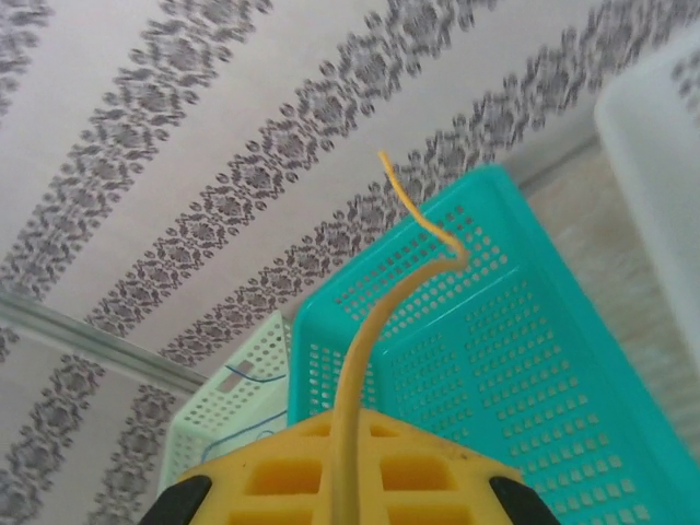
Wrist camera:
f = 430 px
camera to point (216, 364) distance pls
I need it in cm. The distance between the lens and point (216, 364) is 79 cm.
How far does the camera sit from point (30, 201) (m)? From the viewpoint of this photo, point (30, 201) is 0.53 m away.
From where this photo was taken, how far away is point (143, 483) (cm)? The depth of point (143, 483) is 69 cm.
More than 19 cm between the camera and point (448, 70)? Yes
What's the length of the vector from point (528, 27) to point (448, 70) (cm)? A straight line from point (528, 27) to point (448, 70) would be 8 cm long.
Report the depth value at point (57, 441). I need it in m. Looking through the camera, point (57, 441) is about 0.63 m away.
